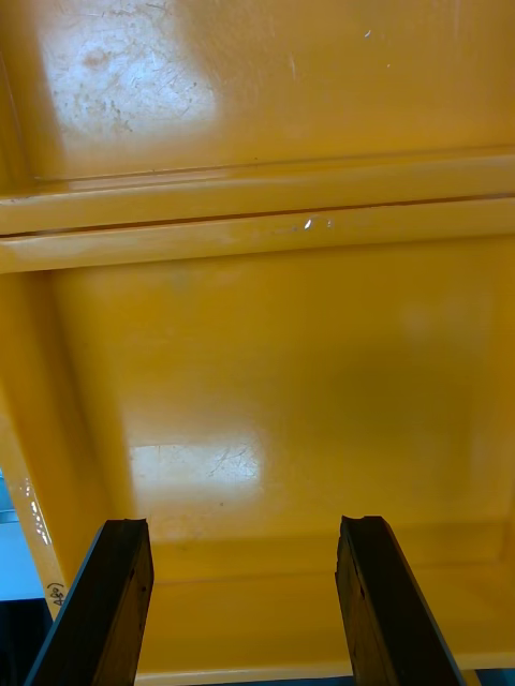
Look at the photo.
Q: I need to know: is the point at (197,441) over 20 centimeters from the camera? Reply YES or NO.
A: YES.
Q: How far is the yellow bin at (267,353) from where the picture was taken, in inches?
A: 10.5 inches.
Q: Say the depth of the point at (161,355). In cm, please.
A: 26.7 centimeters.
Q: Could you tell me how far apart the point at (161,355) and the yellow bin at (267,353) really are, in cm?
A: 6.7 centimeters.
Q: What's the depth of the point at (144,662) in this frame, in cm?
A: 28.9 centimeters.
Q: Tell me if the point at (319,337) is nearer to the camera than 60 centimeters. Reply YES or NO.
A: YES.
